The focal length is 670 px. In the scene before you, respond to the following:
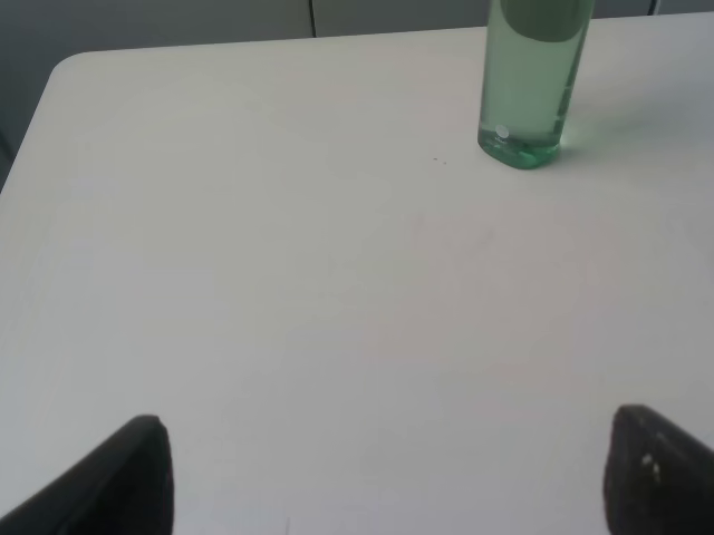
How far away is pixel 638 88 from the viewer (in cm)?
60.1

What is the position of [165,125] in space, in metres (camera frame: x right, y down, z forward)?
(-0.167, -0.124, 0.576)

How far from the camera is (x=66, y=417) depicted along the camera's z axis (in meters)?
0.415

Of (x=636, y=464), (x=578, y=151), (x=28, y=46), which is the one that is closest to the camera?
(x=636, y=464)

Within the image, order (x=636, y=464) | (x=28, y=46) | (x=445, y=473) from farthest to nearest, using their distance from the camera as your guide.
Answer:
1. (x=28, y=46)
2. (x=445, y=473)
3. (x=636, y=464)

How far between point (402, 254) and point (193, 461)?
0.200m

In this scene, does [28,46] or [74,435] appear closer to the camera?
[74,435]

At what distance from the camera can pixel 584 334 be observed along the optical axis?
446 millimetres

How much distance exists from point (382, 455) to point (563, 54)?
11.04 inches

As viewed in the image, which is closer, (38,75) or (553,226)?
(553,226)

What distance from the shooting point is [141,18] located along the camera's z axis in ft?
2.485

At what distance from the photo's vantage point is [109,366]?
436mm

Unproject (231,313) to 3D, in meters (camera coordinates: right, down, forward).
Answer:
(-0.090, 0.029, 0.460)

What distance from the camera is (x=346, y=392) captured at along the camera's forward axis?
16.64 inches

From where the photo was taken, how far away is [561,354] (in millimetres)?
437

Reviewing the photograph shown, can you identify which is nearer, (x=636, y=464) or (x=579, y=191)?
(x=636, y=464)

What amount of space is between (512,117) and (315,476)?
29.0cm

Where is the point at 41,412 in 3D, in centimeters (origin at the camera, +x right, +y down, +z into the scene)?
(-19.6, 8.6, 41.6)

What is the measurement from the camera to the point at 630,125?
572 millimetres

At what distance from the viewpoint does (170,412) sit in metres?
0.416

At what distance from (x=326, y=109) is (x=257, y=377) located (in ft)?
0.867

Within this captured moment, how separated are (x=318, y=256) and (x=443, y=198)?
0.362 ft

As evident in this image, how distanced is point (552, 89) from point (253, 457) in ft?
1.024
